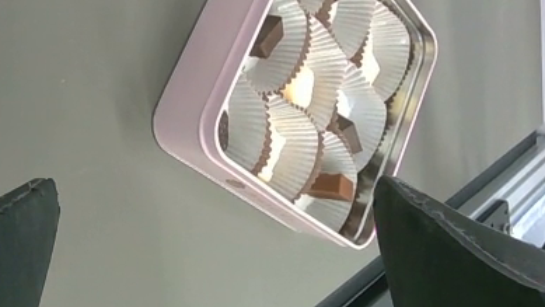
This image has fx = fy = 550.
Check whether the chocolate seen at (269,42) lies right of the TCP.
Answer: yes
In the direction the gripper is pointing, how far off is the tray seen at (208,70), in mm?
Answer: approx. 140 millimeters
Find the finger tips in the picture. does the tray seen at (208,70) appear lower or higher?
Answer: higher
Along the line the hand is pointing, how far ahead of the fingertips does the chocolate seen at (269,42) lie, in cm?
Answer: approx. 18.2 centimeters
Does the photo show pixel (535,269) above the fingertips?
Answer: no
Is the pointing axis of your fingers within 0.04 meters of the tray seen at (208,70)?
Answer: no
